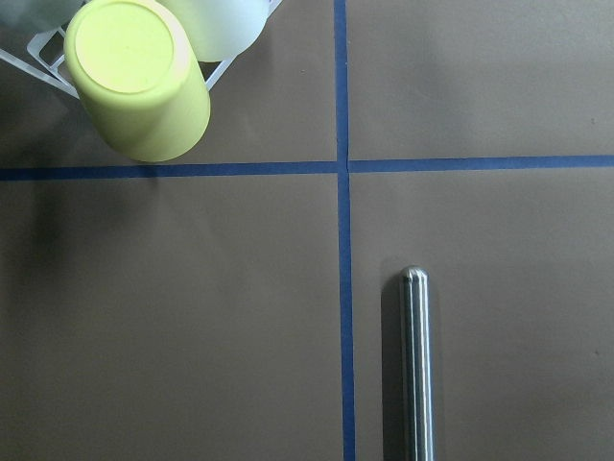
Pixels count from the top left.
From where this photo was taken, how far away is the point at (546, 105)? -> 36.1 cm
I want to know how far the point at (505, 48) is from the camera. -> 36.0 cm
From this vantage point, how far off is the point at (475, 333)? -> 36.4 cm
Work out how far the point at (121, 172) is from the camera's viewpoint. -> 36.0 cm
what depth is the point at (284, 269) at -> 36.3 cm
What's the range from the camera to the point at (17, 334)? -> 36.1 cm
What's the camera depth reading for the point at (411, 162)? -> 36.2 cm
